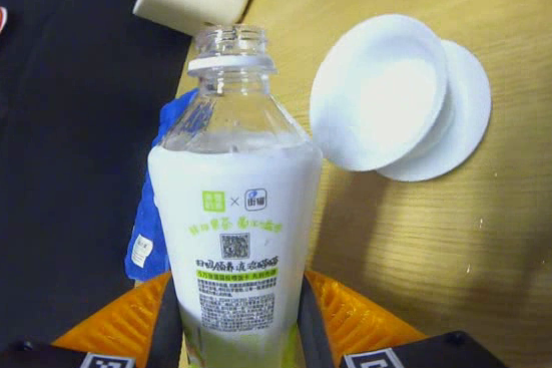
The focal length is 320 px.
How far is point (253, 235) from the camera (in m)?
0.10
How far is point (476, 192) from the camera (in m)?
0.14
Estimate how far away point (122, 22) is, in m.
0.60
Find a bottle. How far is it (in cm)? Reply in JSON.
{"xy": [234, 160], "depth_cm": 9.0}
